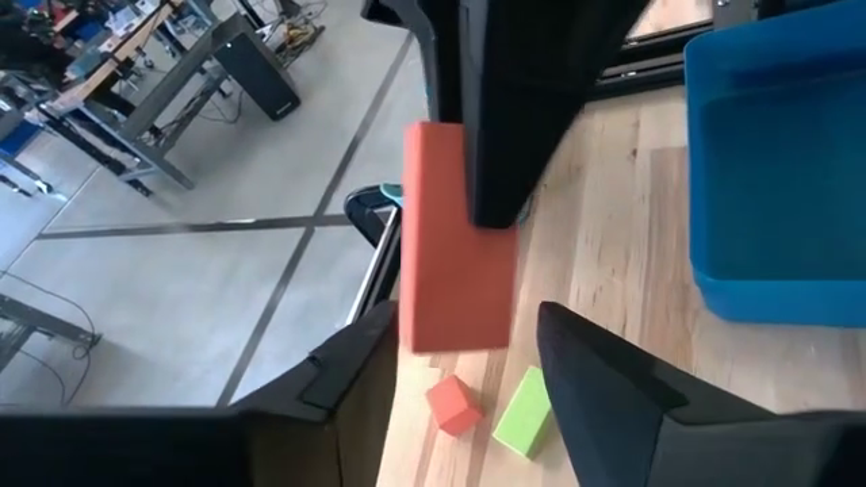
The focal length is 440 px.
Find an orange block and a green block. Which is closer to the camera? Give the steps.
Orange block: at (458, 257), depth ~ 10.2 cm
Green block: at (521, 425), depth ~ 30.9 cm
Depths: 10.2 < 30.9
Closer: orange block
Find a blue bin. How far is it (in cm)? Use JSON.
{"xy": [777, 68], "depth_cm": 37.8}
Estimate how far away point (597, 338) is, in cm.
8.3
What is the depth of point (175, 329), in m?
2.17
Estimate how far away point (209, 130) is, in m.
3.58
